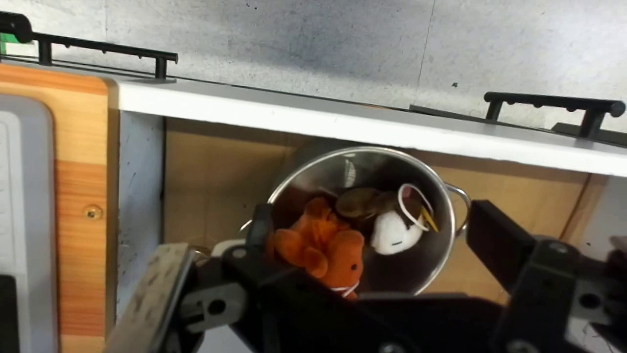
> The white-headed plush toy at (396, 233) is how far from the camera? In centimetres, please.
It's roughly 23.7 cm from the lens.
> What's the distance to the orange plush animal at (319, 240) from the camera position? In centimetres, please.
Somewhere near 23.8 cm.
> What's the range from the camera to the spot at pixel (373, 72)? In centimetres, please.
Roughly 72.6 cm from the viewpoint.
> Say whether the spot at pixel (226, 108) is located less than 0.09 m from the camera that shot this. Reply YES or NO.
NO
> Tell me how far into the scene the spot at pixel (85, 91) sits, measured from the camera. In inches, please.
I'd say 5.8 in.
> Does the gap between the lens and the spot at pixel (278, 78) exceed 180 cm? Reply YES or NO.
NO
